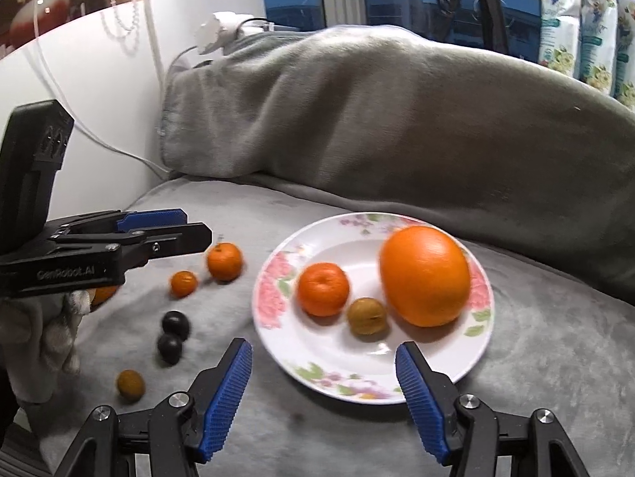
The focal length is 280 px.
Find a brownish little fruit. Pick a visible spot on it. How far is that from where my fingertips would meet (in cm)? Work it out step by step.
Where the fingertips would meet: at (323, 350), depth ≈ 12.9 cm
Brownish little fruit: at (367, 316), depth ≈ 18.6 cm
Forward = object depth − fingertip depth = 18.6 − 12.9 = 5.7 cm
Right of the fingertips ≈ 3.0 cm
Down from the fingertips ≈ -0.7 cm
Total distance = √(forward² + right² + down²) = √(5.7² + 3.0² + (-0.7)²) = 6.5 cm
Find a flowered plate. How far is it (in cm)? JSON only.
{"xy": [448, 352], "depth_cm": 16.5}
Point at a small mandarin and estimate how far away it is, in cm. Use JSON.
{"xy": [323, 289], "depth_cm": 19.5}
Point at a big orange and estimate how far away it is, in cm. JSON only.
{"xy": [425, 283], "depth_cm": 16.4}
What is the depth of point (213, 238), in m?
0.31
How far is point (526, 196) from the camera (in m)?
0.21
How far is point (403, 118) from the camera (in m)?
0.22
